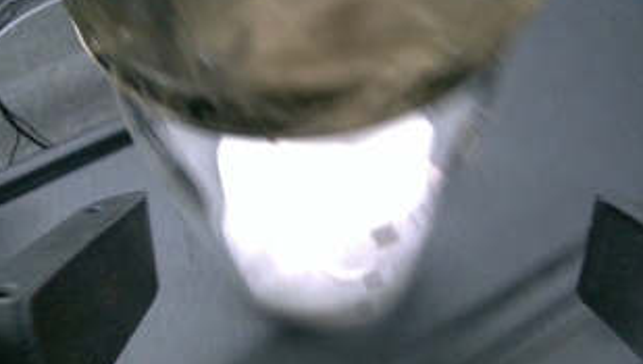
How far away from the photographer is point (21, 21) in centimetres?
146.4

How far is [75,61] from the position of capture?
1.378 meters

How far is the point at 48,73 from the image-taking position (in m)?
1.356

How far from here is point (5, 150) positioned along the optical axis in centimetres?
123.3

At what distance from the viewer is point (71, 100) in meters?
1.308
